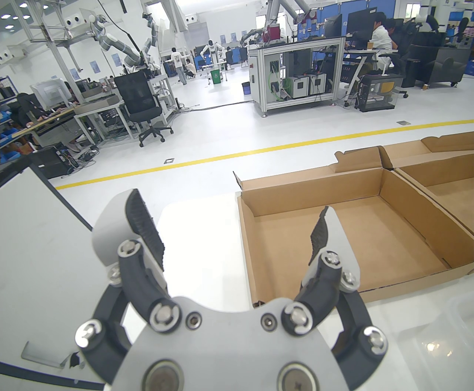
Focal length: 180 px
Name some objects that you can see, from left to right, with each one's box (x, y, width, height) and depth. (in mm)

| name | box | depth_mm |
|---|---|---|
| black computer tower | [29, 143, 44, 36] | 2533 |
| computer monitor | [30, 78, 42, 32] | 2921 |
| black office chair | [114, 71, 60, 76] | 2764 |
| white desk | [157, 193, 317, 198] | 348 |
| green trash bin | [211, 69, 10, 15] | 5253 |
| open cardboard box | [237, 147, 237, 156] | 295 |
| blue bin | [242, 82, 9, 13] | 3886 |
| computer monitor | [324, 14, 18, 24] | 2457 |
| white desk | [343, 49, 55, 57] | 2366 |
| computer monitor | [347, 7, 30, 34] | 2246 |
| black computer tower | [356, 74, 47, 38] | 2347 |
| black office chair | [378, 53, 31, 45] | 2482 |

